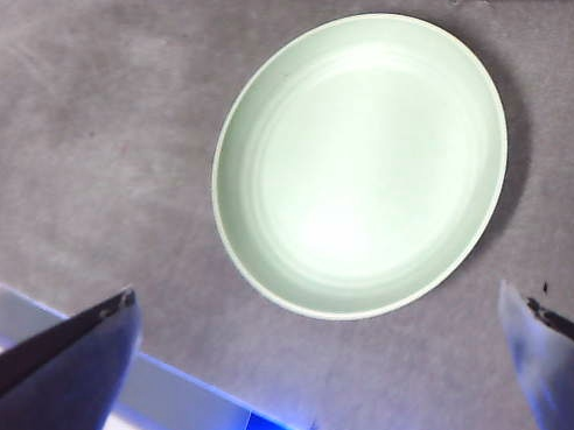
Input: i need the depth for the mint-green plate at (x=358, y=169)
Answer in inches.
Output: 13.6 in
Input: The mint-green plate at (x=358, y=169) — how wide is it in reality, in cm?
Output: 19.5 cm
